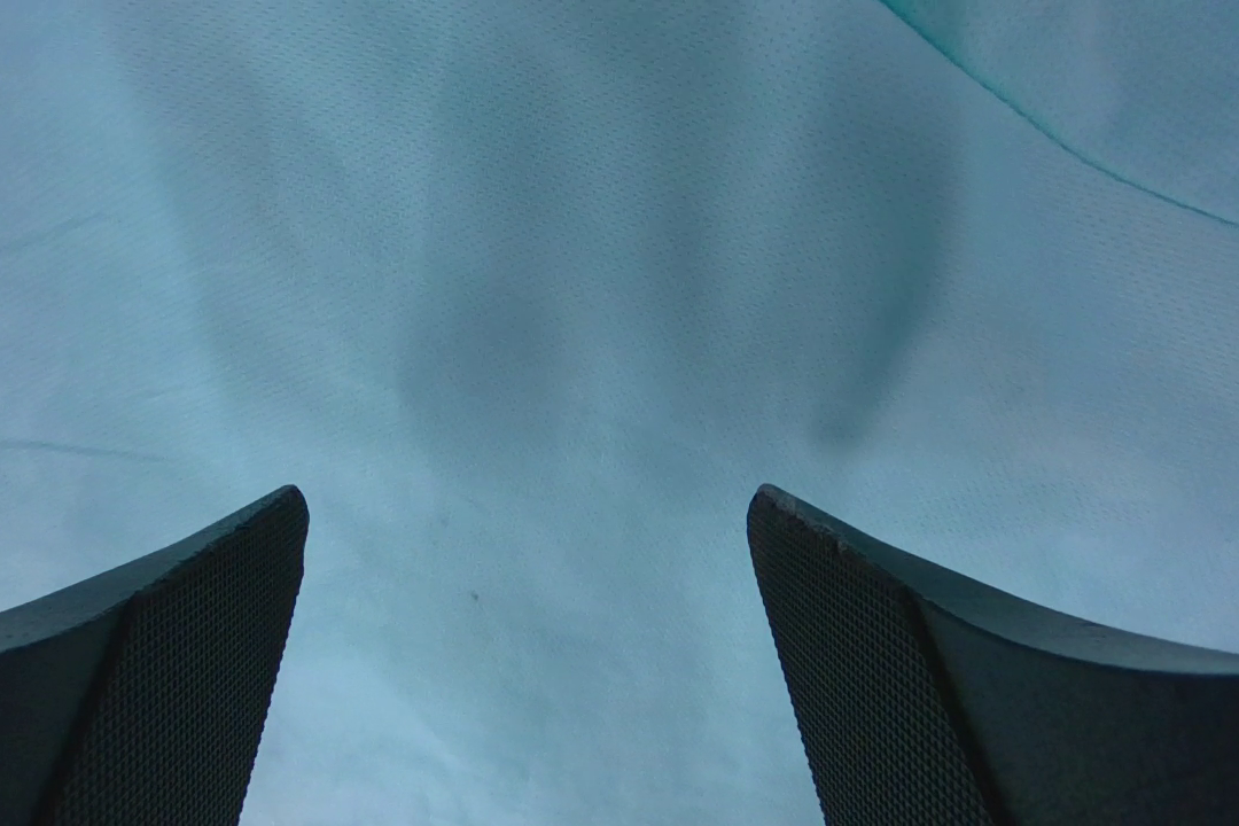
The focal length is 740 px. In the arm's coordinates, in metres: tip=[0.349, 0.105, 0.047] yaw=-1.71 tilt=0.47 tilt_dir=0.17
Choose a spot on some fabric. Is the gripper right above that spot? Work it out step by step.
Fabric: pixel (515, 267)
Spot straight below the gripper: (553, 427)
Gap right in the image ≈ -0.008 m
Gap up in the image ≈ 0.039 m
Image right, in the arm's axes = (cos(yaw), sin(yaw)) = (cos(-1.71), sin(-1.71)) = (-0.139, -0.990)
Image up, in the arm's axes = (-sin(yaw), cos(yaw)) = (0.990, -0.139)
Move = gap right × image right + gap up × image up = -0.008 × (-0.139, -0.990) + 0.039 × (0.990, -0.139) = (0.040, 0.002) m
Target = tip + move = (0.349, 0.105) + (0.040, 0.002) = (0.389, 0.107) m
Distance to move = √(0.040² + 0.002²) = 0.040 m
Lined up (within 0.02 m)? 0.040 ≥ 0.02, so no
